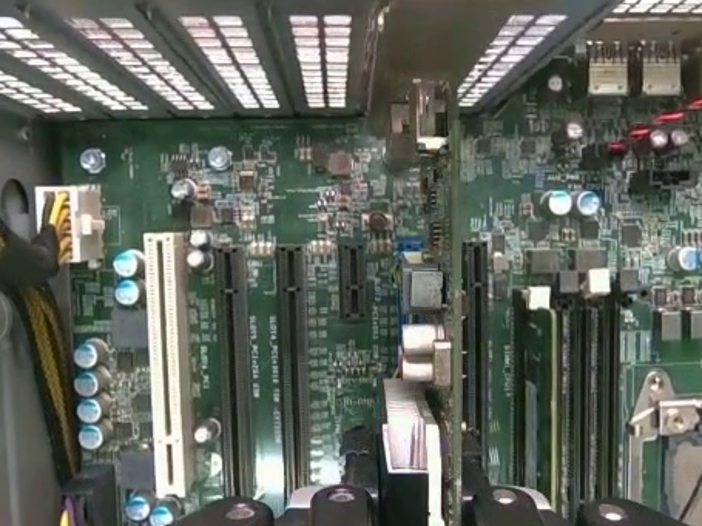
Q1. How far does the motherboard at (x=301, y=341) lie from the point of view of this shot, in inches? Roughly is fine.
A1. Roughly 8 in.

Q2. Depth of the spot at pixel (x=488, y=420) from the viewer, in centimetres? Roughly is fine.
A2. Roughly 21 cm.

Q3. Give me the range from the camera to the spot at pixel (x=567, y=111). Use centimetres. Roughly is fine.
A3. Roughly 21 cm.

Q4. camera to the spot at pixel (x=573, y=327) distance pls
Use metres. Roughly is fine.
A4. Roughly 0.21 m.

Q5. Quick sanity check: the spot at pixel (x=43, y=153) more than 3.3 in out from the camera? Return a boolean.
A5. True

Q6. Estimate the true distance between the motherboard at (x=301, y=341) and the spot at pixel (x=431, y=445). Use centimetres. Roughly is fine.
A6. Roughly 10 cm.

